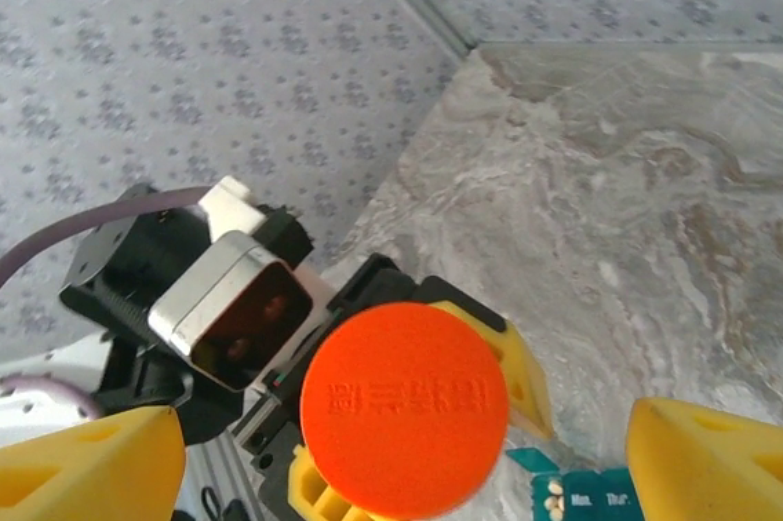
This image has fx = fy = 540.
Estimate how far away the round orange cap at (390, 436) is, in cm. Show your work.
True size ≈ 4.8 cm
Edges: (356, 505), (451, 315)
Size in the image = sqrt((451 - 356)^2 + (505 - 315)^2) = 212 px
Distance from the camera = focal length * true size / size in the image = 540 * 4.8 / 212 = 12.2 cm
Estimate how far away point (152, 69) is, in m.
0.71
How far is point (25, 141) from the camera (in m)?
0.66
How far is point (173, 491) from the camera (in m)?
0.09
